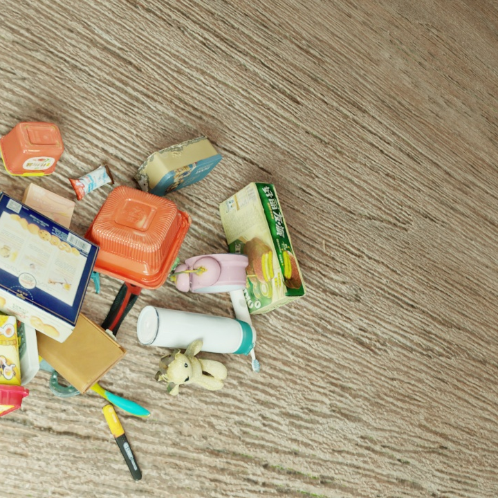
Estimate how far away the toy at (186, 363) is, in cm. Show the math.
Opposite edges: (155, 376), (227, 376)
Actual size ≈ 12.1 cm
Size in the image = 227 - 155 = 72 px
Focal length ≈ 630 px
Distance = focal length · actual size / size in the image = 630 · 12.1 / 72 = 105.9 cm
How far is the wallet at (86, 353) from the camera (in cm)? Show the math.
Opposite edges: (36, 331), (94, 384)
Actual size ≈ 12.0 cm
Size in the image = √((94 - 36)² + (384 - 331)²) = 79 px
Distance = focal length · actual size / size in the image = 630 · 12.0 / 79 = 95.7 cm
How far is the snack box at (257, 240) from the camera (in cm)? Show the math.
Opposite edges: (242, 188), (278, 307)
Actual size ≈ 24.4 cm
Size in the image = √((278 - 242)² + (307 - 188)²) = 124 px
Distance = focal length · actual size / size in the image = 630 · 24.4 / 124 = 124.0 cm
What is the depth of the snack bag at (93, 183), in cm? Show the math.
Opposite edges: (73, 190), (111, 173)
Actual size ≈ 7.3 cm
Size in the image = √((111 - 73)² + (190 - 173)²) = 42 px
Distance = focal length · actual size / size in the image = 630 · 7.3 / 42 = 109.5 cm
